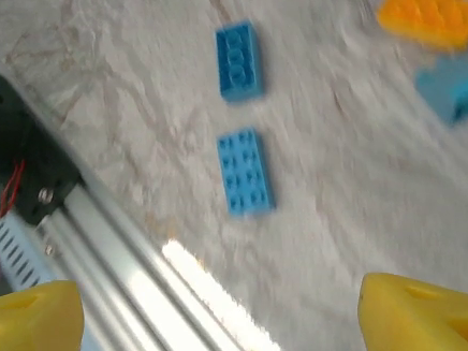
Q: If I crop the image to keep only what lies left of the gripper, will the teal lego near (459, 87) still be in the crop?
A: no
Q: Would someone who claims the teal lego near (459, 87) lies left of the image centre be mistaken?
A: yes
